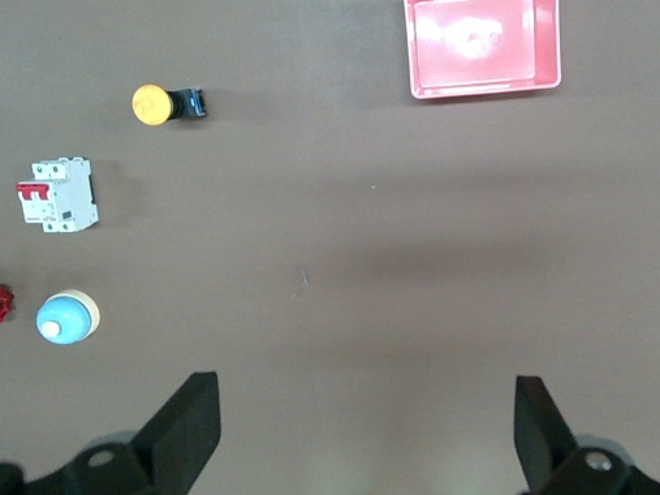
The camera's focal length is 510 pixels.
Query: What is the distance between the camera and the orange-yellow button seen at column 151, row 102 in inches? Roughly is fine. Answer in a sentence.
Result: I'd say 19 inches.
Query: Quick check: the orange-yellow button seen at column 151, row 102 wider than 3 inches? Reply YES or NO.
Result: NO
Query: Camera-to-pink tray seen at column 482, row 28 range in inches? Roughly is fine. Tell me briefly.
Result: Estimated at 21 inches.
